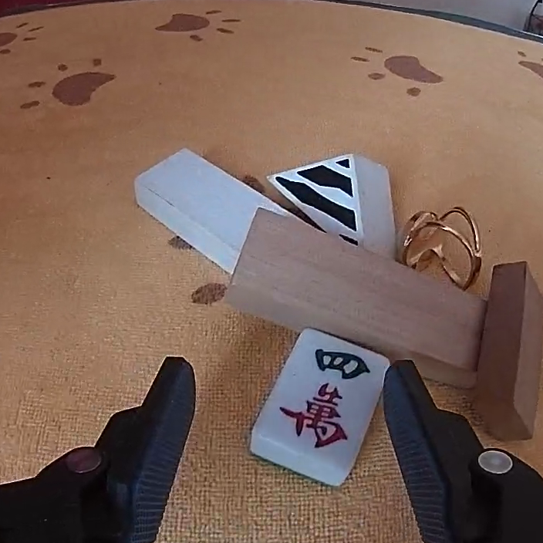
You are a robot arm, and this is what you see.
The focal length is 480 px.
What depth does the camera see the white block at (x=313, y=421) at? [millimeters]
About 121 mm

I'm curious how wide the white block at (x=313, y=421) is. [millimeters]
About 28 mm

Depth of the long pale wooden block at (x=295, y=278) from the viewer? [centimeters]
About 14.1 cm

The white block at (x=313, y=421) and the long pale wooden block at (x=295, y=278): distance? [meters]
About 0.043 m

